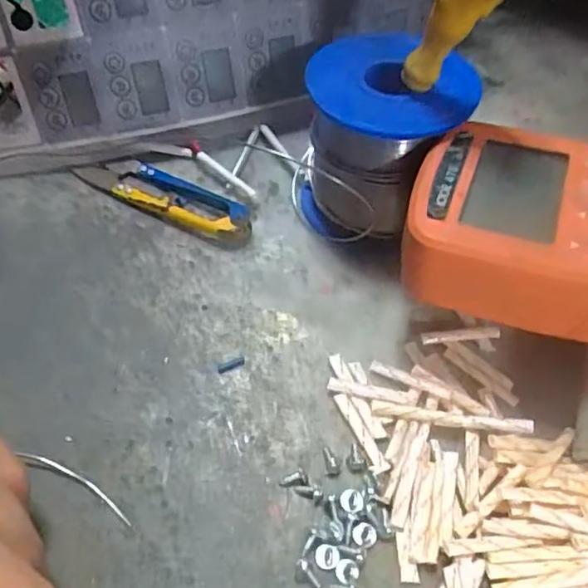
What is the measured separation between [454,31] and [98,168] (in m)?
0.172

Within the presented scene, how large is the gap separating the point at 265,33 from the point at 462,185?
13.3 cm

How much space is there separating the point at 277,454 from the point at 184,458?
3.1 centimetres

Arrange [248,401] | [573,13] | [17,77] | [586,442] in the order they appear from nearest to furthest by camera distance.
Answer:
[586,442]
[248,401]
[17,77]
[573,13]

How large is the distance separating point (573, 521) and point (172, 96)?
233 millimetres

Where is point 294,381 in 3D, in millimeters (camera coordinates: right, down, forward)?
(0, 32, 213)

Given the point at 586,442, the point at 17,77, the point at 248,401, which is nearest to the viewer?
the point at 586,442

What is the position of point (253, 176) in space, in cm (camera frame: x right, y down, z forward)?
(-1.9, -5.7, 27.9)

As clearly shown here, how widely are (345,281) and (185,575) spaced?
0.409 feet

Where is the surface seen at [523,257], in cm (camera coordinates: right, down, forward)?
(6.8, -1.1, 17.2)

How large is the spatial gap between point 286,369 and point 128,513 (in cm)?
7.3

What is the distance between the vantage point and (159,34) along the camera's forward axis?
0.254 m

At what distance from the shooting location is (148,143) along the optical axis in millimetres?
279

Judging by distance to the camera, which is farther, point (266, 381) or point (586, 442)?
point (266, 381)

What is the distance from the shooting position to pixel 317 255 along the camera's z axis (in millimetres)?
250

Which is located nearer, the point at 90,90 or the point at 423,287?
the point at 423,287

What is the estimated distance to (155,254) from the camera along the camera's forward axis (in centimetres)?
24.8

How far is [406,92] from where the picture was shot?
215mm

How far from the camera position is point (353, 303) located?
0.236m

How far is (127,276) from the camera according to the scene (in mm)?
241

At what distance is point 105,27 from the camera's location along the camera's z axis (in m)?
0.246

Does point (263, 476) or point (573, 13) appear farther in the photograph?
point (573, 13)

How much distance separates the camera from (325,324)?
0.752 feet
